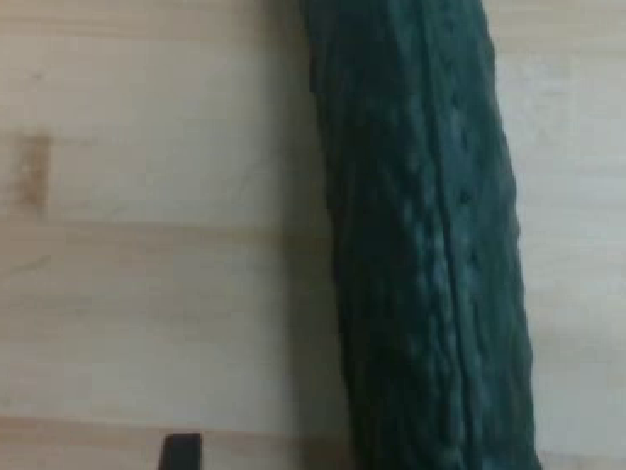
farther object (the cucumber seen at (x=433, y=284) | the spot at (x=528, y=44)): the spot at (x=528, y=44)
